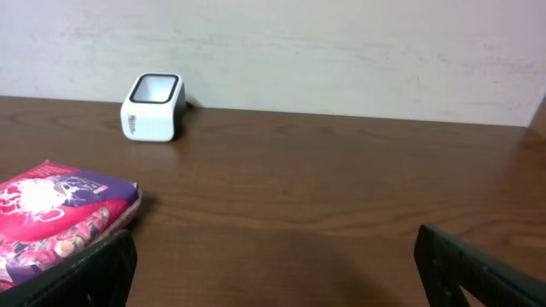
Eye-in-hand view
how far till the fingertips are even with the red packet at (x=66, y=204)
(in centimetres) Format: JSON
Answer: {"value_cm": 14.4}
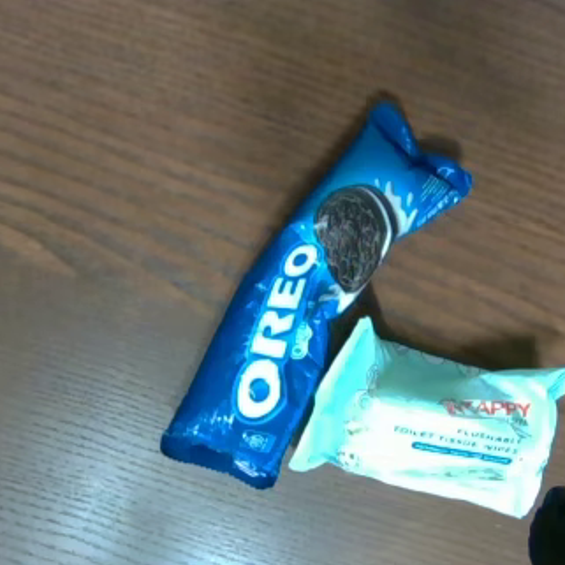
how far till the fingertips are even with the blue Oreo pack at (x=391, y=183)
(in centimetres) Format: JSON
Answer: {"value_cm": 19.1}
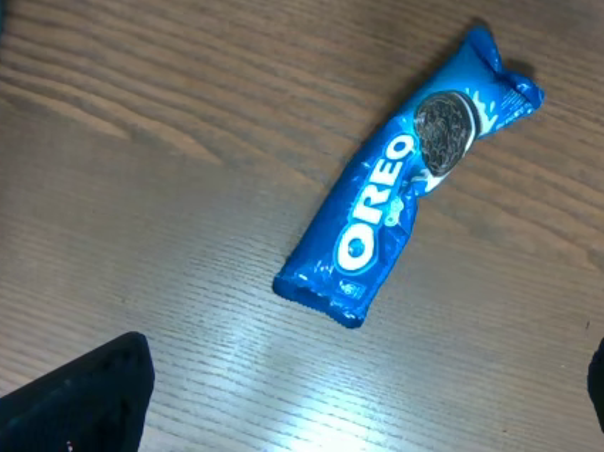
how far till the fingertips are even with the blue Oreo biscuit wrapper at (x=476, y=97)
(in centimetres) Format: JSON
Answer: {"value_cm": 18.9}
